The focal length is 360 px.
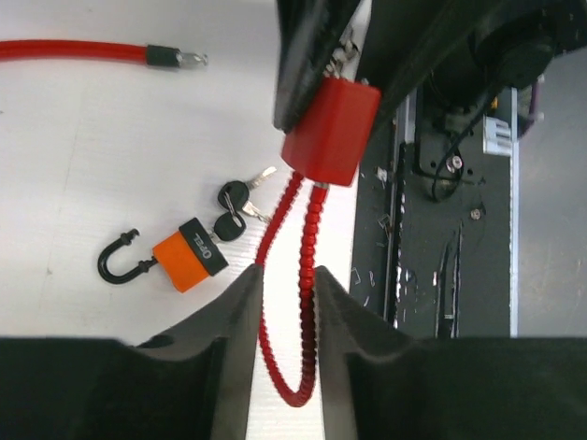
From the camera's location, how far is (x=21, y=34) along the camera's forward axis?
29.0 centimetres

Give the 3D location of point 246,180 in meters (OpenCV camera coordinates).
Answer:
(-0.040, -0.033, 0.311)

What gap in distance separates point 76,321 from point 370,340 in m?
0.267

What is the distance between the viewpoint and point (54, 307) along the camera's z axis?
0.265 metres

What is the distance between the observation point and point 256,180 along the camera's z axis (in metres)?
0.310

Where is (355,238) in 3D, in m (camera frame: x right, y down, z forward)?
(0.058, 0.018, 0.342)

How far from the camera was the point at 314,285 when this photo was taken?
12.0cm

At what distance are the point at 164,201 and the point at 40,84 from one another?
0.437 ft

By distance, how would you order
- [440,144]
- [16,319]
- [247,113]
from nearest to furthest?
[16,319] < [247,113] < [440,144]

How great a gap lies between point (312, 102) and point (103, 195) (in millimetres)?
234

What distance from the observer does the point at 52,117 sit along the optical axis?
0.937 ft

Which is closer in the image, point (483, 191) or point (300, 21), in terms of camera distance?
point (300, 21)

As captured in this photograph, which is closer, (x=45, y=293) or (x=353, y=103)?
(x=353, y=103)

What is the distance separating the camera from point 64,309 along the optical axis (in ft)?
0.874

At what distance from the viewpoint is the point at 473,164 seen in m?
0.352

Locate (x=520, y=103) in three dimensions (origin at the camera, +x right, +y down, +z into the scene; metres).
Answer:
(0.242, -0.125, 0.385)

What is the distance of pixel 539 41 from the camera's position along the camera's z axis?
0.773 feet

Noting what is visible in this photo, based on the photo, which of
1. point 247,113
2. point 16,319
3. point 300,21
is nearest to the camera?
point 300,21

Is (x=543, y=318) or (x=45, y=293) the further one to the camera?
(x=543, y=318)

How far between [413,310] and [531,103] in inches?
10.26

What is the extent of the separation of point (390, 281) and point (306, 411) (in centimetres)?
13.4

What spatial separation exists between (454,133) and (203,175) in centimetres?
23.8

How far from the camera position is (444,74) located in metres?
0.329
